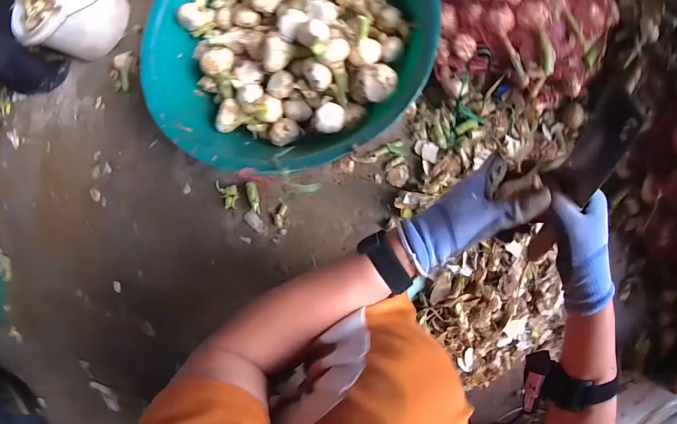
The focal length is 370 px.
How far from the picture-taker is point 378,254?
0.33 meters

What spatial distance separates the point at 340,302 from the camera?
334 mm

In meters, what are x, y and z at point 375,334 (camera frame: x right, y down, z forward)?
(0.032, 0.099, 0.287)

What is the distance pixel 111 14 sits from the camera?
712mm

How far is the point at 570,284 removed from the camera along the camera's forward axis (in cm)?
30.7

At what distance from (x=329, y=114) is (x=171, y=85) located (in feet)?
1.03

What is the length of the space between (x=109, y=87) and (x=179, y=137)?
431 mm

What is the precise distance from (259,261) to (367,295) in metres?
0.43

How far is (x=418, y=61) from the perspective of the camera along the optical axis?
52.5 cm

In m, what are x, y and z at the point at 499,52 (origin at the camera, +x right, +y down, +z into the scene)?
(0.273, -0.247, 0.519)

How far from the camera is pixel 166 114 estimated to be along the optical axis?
583 millimetres

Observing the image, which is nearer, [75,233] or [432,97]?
[432,97]

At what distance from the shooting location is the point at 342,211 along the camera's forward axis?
27.35 inches

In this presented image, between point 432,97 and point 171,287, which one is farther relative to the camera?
point 171,287

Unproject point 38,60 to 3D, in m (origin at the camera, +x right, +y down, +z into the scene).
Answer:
(-0.829, -0.401, 0.701)

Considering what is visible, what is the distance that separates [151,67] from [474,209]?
0.62 metres

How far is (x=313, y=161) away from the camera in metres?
0.51

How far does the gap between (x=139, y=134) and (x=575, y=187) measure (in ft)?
2.82

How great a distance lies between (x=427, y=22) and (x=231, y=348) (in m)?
0.52

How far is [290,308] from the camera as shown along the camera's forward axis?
0.33 meters
